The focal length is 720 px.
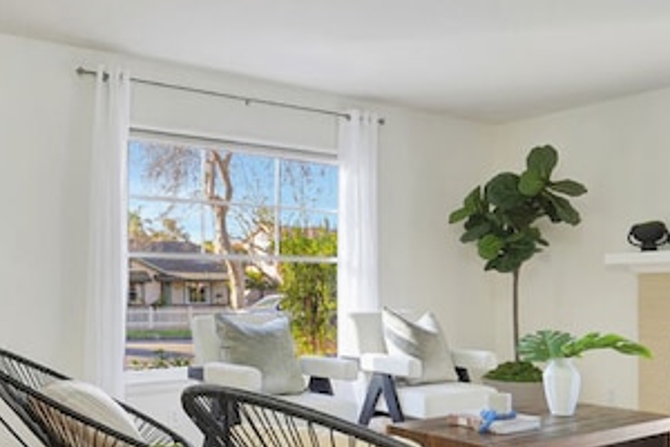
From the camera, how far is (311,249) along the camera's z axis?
5.01 metres

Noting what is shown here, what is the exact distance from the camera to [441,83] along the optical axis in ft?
16.0

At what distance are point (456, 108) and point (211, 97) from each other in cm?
197

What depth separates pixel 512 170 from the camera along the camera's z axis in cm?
601

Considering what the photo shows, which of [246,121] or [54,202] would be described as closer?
[54,202]

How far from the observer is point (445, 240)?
18.8 ft

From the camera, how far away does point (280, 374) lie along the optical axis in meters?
3.65

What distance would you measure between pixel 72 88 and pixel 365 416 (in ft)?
7.99

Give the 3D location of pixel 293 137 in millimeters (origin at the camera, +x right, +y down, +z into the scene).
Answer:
(-290, -566, 4877)

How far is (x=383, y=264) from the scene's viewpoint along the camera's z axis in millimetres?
5261

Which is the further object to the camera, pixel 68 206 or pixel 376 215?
pixel 376 215

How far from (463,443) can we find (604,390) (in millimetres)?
2887

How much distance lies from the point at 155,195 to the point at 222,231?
1.67 feet

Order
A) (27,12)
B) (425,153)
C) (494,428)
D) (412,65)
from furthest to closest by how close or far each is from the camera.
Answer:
(425,153), (412,65), (27,12), (494,428)

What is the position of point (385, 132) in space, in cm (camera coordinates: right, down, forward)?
(35, -65, 540)

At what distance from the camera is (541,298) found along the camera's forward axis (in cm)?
571

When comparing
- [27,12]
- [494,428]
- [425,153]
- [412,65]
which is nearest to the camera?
[494,428]

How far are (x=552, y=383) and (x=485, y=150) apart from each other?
124 inches

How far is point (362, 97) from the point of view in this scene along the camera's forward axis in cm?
518

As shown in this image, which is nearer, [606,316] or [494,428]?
[494,428]

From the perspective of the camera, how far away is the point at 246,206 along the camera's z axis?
4.72 metres

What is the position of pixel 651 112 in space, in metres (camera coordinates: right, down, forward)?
(2.10, -0.72, 5.14)

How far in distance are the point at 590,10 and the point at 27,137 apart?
9.57 feet
